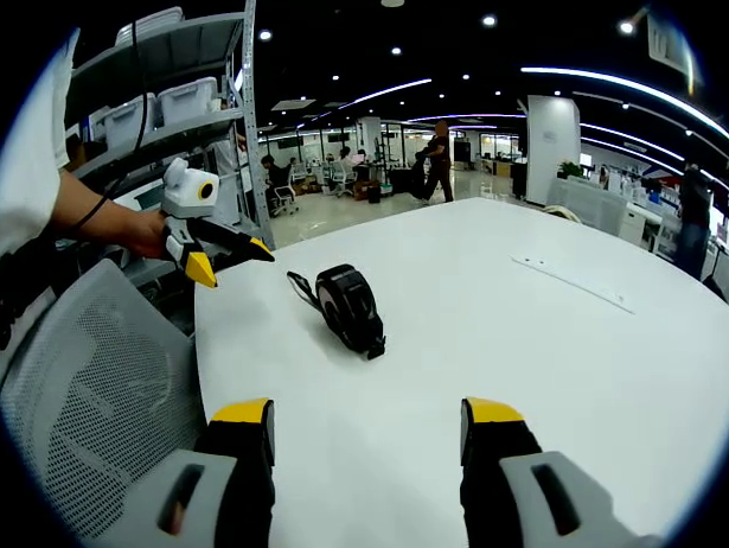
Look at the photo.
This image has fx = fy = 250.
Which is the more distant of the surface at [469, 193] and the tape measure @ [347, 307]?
The surface at [469, 193].
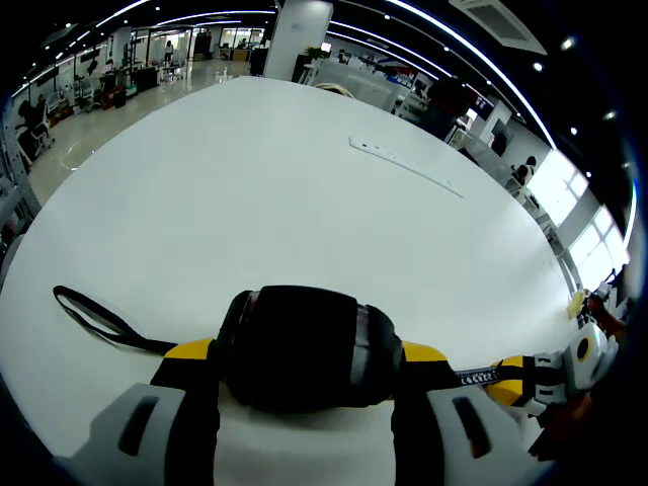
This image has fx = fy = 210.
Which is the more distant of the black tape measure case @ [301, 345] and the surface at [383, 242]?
The surface at [383, 242].
